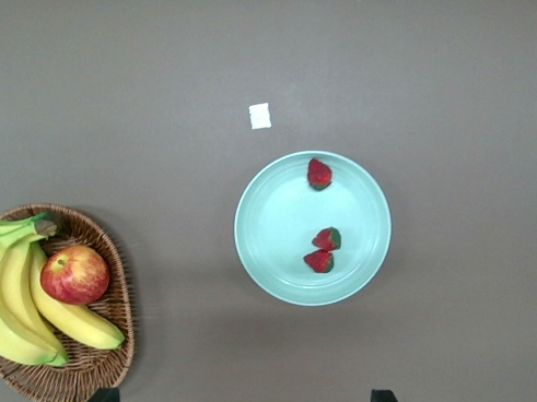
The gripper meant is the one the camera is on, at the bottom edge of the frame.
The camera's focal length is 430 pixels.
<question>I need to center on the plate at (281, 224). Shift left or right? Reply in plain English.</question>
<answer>Horizontally, the plate is offset from the gripper to the right.</answer>
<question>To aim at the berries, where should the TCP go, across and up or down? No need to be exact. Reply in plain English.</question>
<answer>In its own frame, the gripper should go toward the berries by 3 in to the right and 4 in up.</answer>
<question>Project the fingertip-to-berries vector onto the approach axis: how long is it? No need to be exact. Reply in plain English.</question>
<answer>The forward distance from the fingertips along the tool axis to the berries is 15 in.</answer>
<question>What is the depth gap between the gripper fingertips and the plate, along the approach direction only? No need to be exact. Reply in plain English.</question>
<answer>In the pointing direction, the distance still to close between the jaws and the plate is 16 in.</answer>
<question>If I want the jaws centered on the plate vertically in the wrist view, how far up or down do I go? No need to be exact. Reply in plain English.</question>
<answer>On the wrist cam picture, the plate is away from where the fingers aim, vertically, by 2 in up.</answer>
